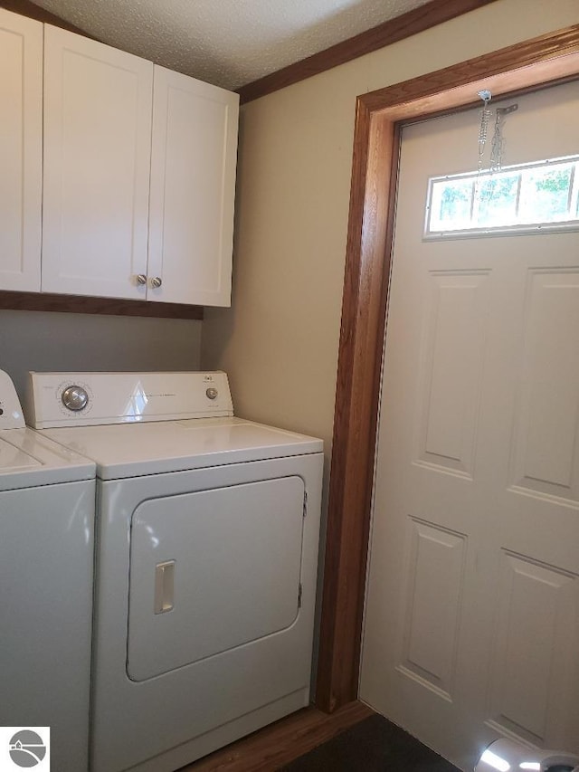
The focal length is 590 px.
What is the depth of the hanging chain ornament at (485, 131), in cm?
173.5
